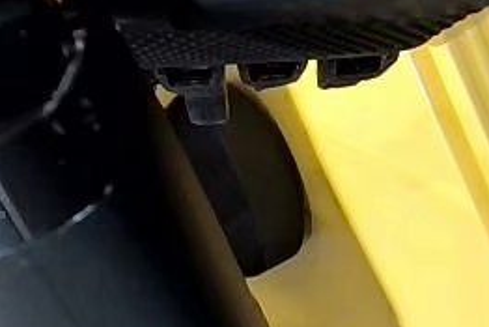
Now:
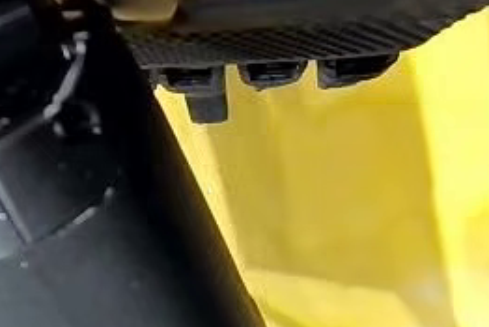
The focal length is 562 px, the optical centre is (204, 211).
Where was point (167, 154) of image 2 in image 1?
on the gripper
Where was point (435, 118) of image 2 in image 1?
out of view
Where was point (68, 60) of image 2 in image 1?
on the gripper
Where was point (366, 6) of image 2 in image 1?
on the gripper
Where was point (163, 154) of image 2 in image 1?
on the gripper
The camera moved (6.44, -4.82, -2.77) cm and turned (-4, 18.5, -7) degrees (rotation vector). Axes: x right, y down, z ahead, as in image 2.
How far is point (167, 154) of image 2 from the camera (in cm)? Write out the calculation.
Match in image 1: it moves with the camera, so can't triangulate
Depth ≈ 7.0 cm
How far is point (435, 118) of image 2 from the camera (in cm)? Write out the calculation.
Match in image 1: out of view, so can't triangulate
Depth ≈ 54.4 cm
